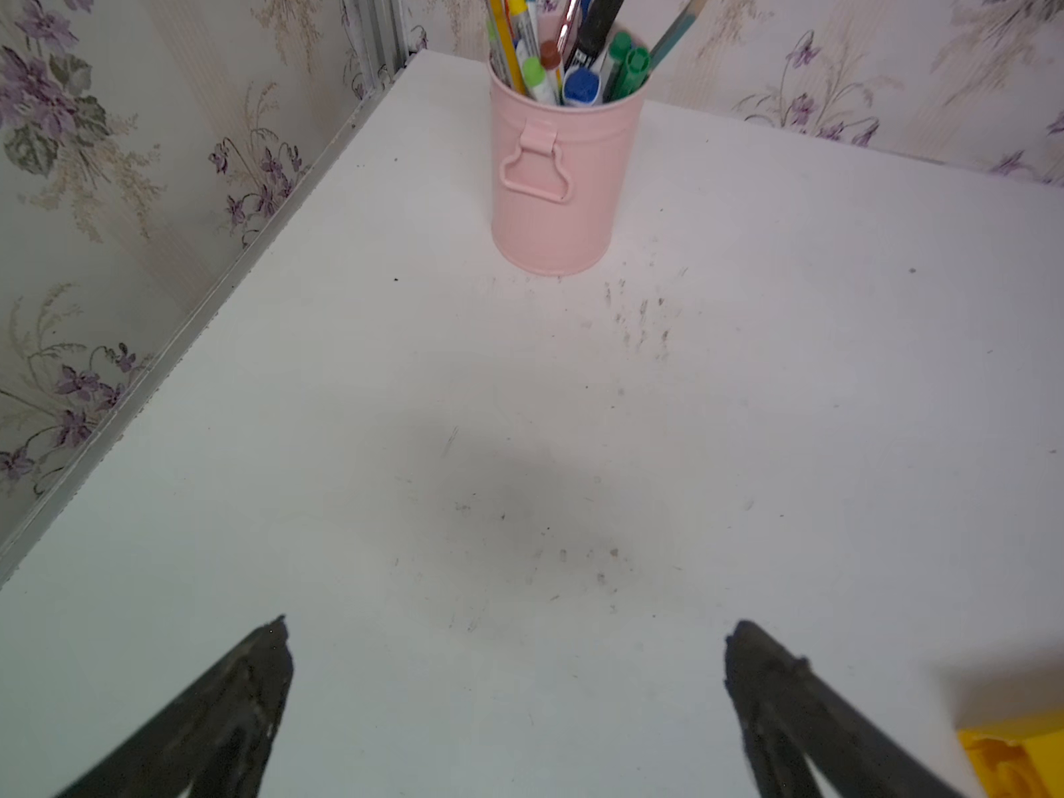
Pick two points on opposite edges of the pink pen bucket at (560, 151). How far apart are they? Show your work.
Physical size ≈ 10.9 cm
Opposite edges: (544, 275), (564, 107)
Size in the image = sqrt((564 - 544)^2 + (275 - 107)^2) = 169 px
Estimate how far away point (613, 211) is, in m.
0.31
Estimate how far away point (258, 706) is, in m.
0.09
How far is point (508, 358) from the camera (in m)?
0.30
